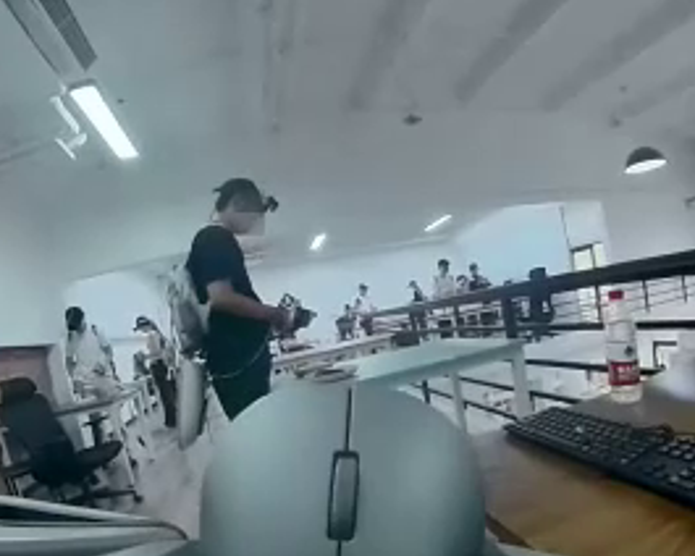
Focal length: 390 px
Question: which is nearer, point 124,491 or point 302,30
Answer: point 124,491

Question: Depth estimate for point 250,150, please. [m]
Answer: 4.70

Question: depth of point 672,504
[m]
Answer: 0.32

